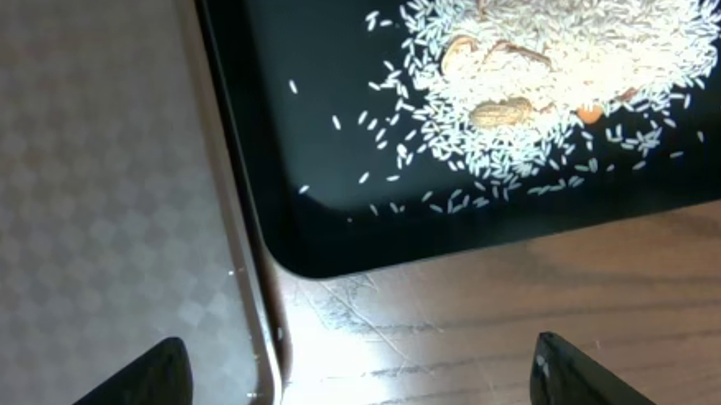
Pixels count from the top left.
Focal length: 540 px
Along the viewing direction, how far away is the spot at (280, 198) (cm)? The spot at (280, 198) sits about 26.7 centimeters away.
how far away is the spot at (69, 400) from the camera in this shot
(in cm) I'd estimate 29.5 centimeters.
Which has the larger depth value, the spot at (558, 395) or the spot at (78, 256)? It would be the spot at (78, 256).
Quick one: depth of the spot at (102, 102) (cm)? That's 26.6 centimeters.
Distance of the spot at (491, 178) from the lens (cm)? 26.8 centimeters.
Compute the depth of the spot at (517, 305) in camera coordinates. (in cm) Roughly 28.2 centimeters from the viewpoint.
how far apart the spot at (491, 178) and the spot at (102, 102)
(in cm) It comes to 20.0 centimeters.
